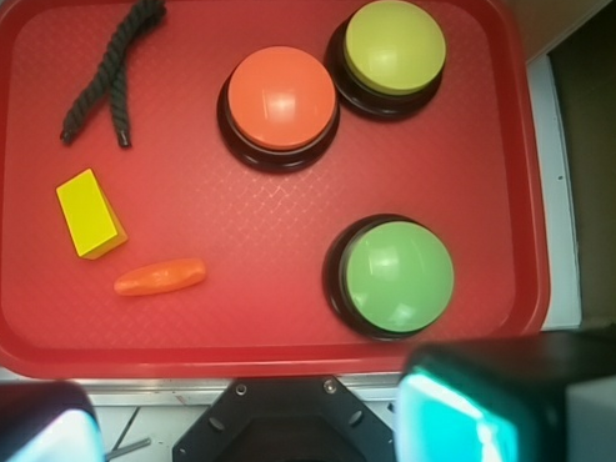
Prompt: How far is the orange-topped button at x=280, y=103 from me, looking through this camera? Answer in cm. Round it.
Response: The orange-topped button at x=280, y=103 lies at roughly 27 cm from the camera.

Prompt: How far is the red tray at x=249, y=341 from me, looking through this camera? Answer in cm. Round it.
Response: The red tray at x=249, y=341 lies at roughly 28 cm from the camera.

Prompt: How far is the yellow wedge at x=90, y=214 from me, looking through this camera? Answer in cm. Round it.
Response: The yellow wedge at x=90, y=214 lies at roughly 26 cm from the camera.

